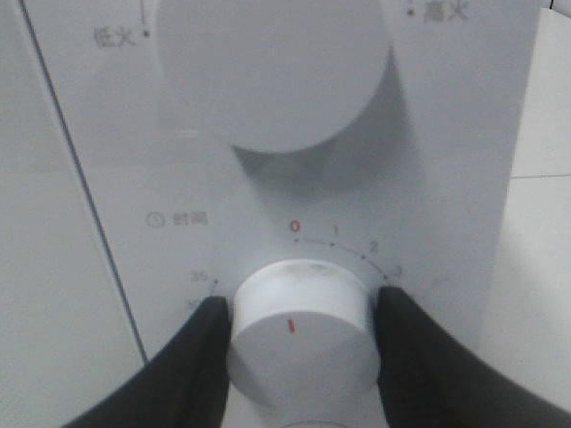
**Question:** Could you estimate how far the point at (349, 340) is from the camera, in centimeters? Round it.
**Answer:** About 11 centimeters

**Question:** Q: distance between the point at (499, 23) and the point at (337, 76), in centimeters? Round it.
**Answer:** About 3 centimeters

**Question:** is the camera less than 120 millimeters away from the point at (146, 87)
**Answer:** Yes

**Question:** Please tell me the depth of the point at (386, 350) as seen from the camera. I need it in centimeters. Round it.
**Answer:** About 11 centimeters

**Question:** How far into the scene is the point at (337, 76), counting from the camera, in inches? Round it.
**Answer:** About 3 inches

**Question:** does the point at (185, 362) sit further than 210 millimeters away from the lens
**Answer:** No

